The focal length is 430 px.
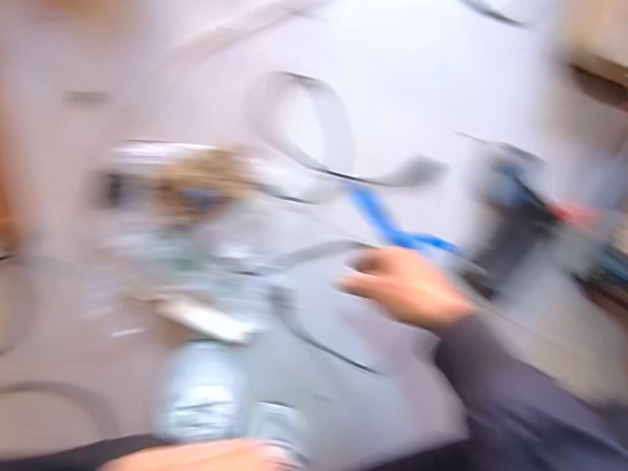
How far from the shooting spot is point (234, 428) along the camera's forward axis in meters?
0.643

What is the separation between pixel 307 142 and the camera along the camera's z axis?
661 mm

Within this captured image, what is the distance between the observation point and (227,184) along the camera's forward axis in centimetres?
62.5

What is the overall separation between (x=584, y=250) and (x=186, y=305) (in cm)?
64.2

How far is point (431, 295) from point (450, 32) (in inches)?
19.60

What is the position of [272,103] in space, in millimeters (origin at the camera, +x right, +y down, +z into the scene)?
(-65, -200, 652)

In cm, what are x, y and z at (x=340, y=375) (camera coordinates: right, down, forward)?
(4.1, 22.6, 71.1)

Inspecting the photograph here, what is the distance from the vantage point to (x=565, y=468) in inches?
11.90

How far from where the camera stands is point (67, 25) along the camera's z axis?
58.6 centimetres

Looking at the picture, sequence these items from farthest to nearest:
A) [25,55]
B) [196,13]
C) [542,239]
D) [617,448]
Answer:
[542,239] > [196,13] > [25,55] > [617,448]

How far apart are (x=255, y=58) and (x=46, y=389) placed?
56.7cm

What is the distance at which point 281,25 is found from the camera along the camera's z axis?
0.655m

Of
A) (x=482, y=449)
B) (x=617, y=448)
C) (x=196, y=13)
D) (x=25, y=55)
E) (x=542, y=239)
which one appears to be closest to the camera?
(x=617, y=448)

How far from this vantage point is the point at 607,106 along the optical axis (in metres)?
0.703

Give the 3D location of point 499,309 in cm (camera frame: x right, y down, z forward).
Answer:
(31.4, 12.6, 76.5)

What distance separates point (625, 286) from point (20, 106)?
98.0 centimetres

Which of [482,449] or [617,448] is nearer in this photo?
[617,448]

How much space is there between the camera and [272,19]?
2.134ft

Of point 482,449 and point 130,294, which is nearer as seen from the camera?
point 482,449

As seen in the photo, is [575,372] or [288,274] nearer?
[288,274]

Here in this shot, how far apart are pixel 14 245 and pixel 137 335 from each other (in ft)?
0.714

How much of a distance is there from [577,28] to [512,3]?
10.7 cm

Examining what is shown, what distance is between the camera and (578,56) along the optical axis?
712 mm
